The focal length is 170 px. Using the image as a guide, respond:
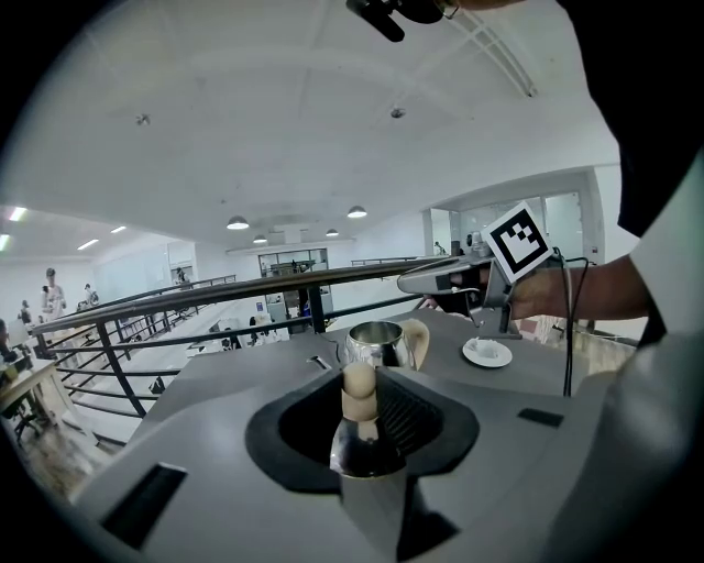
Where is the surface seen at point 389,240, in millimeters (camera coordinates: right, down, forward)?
(1148, -1404, 5250)

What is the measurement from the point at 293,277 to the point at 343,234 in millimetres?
6537

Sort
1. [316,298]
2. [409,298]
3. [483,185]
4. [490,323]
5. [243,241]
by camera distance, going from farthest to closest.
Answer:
1. [243,241]
2. [483,185]
3. [409,298]
4. [316,298]
5. [490,323]

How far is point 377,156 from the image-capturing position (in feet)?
11.083

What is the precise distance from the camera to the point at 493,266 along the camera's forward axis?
150 mm

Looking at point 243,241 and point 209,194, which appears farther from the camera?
point 243,241

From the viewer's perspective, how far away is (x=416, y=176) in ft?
11.183

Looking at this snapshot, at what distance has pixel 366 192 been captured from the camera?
505.4 centimetres

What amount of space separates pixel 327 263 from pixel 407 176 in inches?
186.39

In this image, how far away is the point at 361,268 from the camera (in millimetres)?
880

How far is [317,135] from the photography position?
2.537m

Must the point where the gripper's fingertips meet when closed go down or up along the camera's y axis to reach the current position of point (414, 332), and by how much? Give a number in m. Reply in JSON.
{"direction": "down", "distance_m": 0.047}

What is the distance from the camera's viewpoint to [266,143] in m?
2.415

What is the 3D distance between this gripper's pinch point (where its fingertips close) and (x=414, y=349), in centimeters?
29.6

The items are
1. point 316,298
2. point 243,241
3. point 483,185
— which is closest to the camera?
point 316,298

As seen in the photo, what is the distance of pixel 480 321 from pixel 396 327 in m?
0.146

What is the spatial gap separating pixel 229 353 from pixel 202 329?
13.557ft

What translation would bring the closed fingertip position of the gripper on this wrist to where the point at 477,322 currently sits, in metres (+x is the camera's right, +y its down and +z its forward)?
(0.155, -0.001, 0.077)

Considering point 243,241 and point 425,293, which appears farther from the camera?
point 243,241

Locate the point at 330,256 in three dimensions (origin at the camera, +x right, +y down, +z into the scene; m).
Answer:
(-1.058, -1.155, 7.123)

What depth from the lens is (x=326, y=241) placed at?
692.2cm

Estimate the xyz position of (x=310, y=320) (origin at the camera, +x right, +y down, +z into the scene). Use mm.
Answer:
(-226, 193, 824)

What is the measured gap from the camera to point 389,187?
4.299m

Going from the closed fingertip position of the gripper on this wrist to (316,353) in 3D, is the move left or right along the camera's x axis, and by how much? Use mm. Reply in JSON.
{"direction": "left", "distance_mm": 148}

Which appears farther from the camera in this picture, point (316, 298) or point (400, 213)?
point (400, 213)

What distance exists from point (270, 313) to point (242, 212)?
4541 millimetres

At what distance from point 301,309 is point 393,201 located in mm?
5732
